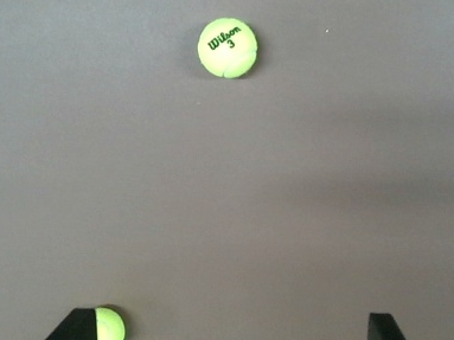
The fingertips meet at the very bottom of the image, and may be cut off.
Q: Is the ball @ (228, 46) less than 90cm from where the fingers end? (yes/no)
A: Yes.
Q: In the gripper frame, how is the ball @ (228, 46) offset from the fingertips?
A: Left by 2.9cm; up by 16.4cm; forward by 36.8cm.
